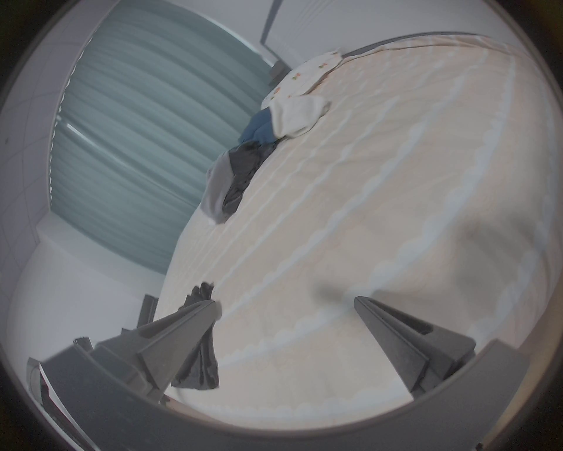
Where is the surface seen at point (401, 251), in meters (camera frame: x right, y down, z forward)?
(0.093, 0.020, 0.098)

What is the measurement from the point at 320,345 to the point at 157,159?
1934mm

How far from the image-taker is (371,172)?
0.493ft

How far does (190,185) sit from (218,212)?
4.824 feet

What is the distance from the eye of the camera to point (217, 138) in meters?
1.322

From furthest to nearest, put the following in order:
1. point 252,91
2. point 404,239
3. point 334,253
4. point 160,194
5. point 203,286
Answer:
point 160,194 > point 252,91 > point 203,286 > point 334,253 > point 404,239

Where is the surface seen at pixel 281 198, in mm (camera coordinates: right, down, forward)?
(0, -47, 266)

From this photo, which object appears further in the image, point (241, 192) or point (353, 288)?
point (241, 192)

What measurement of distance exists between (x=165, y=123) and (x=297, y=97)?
1.543m

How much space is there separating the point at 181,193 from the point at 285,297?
1.872 m

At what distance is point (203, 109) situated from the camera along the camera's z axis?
1.115m

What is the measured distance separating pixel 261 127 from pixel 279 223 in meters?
0.309

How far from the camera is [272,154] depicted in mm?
427

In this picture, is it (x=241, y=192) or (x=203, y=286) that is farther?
(x=241, y=192)

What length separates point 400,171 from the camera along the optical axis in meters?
0.123

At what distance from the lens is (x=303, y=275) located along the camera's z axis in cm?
15.8

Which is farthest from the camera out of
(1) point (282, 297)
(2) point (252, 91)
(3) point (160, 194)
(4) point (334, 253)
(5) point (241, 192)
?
(3) point (160, 194)

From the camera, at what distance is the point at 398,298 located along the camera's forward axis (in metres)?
0.085

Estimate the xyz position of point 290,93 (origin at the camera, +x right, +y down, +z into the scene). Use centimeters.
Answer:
(3.9, -54.8, 50.7)

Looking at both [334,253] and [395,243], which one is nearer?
[395,243]

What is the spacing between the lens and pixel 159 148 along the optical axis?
1193 mm

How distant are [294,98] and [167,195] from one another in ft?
5.988

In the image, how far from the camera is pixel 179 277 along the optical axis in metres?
0.644
